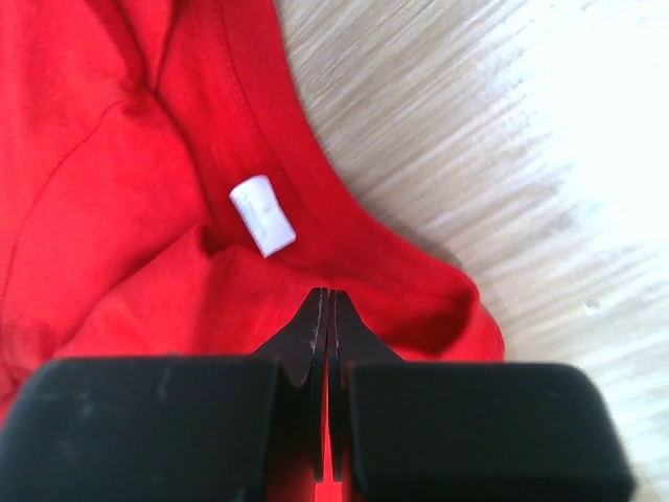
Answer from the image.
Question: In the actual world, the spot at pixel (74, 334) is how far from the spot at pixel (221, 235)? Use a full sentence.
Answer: The distance separating the spot at pixel (74, 334) and the spot at pixel (221, 235) is roughly 10.1 centimeters.

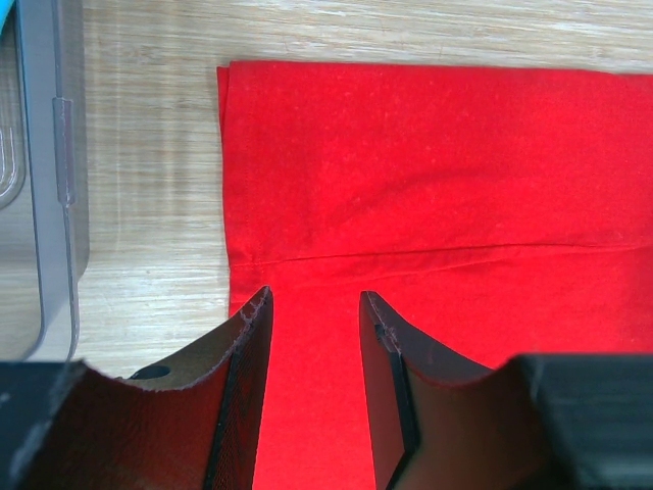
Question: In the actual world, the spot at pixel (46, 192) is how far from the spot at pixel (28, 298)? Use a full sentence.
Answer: The distance separating the spot at pixel (46, 192) and the spot at pixel (28, 298) is roughly 13.7 centimeters.

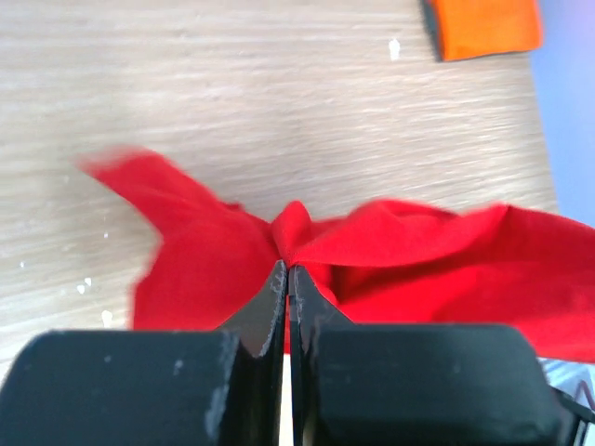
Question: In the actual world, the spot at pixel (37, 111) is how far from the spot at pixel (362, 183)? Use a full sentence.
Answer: The distance separating the spot at pixel (37, 111) and the spot at pixel (362, 183) is roughly 39.3 centimeters.

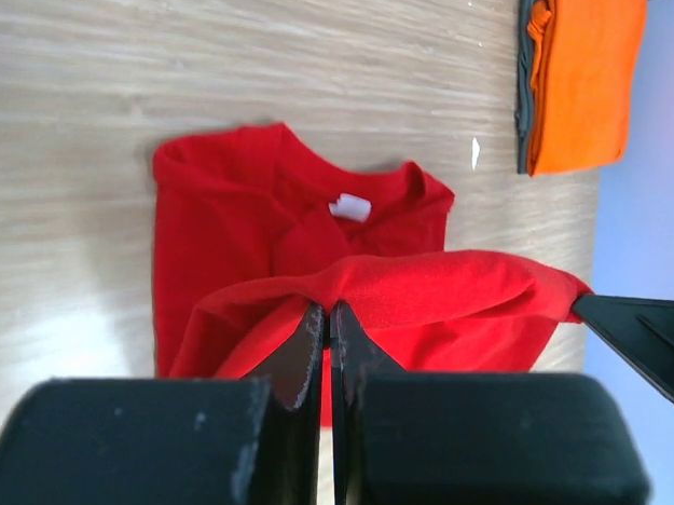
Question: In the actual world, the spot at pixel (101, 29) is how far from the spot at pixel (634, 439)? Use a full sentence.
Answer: The distance separating the spot at pixel (101, 29) and the spot at pixel (634, 439) is roughly 82.4 centimeters.

